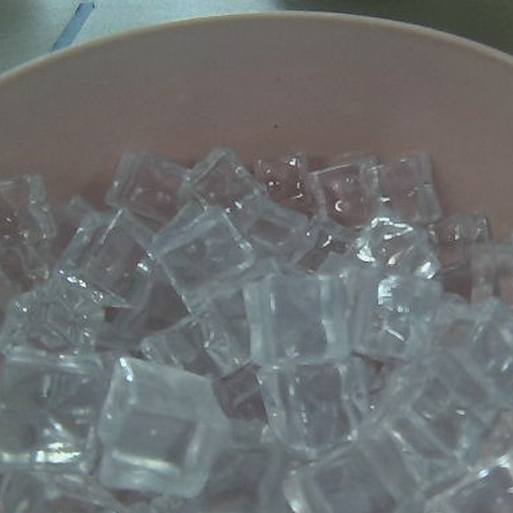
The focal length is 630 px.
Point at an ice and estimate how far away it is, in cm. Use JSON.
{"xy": [163, 424], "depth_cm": 13.0}
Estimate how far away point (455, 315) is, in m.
0.16
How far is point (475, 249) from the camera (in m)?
0.19
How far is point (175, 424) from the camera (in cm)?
13.1
